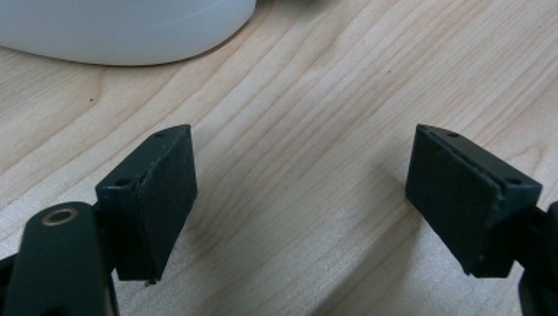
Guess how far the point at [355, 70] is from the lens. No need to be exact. 0.13m
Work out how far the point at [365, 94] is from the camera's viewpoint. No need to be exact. 0.12m
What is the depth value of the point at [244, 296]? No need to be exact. 0.09m
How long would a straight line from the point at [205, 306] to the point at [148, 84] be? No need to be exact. 0.08m
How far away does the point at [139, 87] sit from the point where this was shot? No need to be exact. 0.12m
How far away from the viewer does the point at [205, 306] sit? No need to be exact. 0.09m
